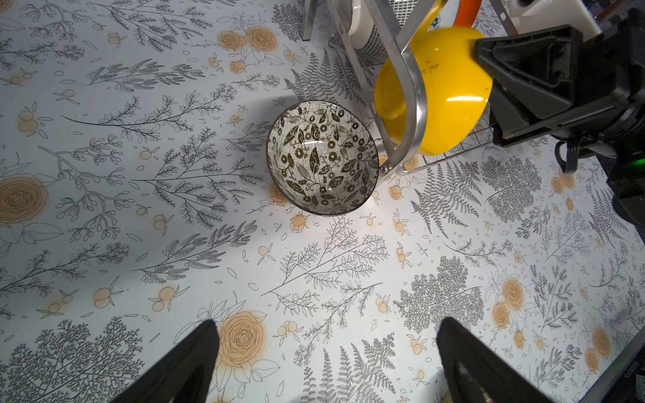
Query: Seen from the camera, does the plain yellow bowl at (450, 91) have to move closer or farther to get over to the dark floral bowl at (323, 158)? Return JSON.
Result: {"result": "farther"}
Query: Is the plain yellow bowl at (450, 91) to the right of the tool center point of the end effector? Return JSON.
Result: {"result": true}
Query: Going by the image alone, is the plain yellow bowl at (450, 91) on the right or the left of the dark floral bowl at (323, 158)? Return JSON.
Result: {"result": "right"}
